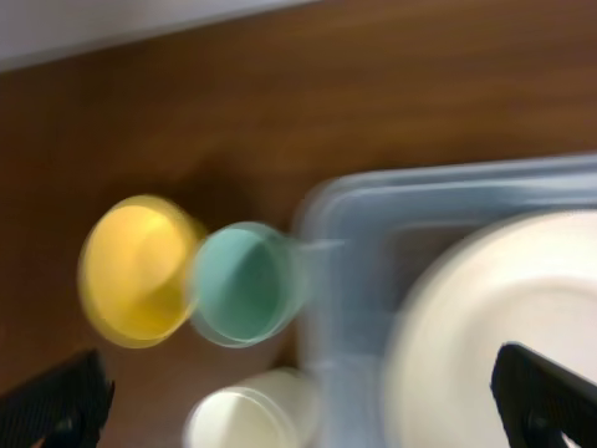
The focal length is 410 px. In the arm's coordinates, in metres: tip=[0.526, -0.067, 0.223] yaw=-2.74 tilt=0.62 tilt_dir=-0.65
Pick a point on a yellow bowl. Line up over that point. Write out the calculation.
Yellow bowl: at (143, 240)
Where the gripper would land: (403, 292)
Error right in the picture ≈ -0.248 m
Error up in the picture ≈ 0.039 m
Picture right, in the arm's axes = (cos(yaw), sin(yaw)) = (cos(-2.74), sin(-2.74)) = (-0.920, -0.391)
Picture up, in the arm's axes = (-sin(yaw), cos(yaw)) = (0.391, -0.920)
Move = error right × picture right + error up × picture up = -0.248 × (-0.920, -0.391) + 0.039 × (0.391, -0.920) = (0.243, 0.061) m
New position = tip + move = (0.526, -0.067) + (0.243, 0.061) = (0.769, -0.006) m
Distance to move = √(0.243² + 0.061²) = 0.251 m
Already lined up (within 0.02 m)? 0.251 ≥ 0.02, so no
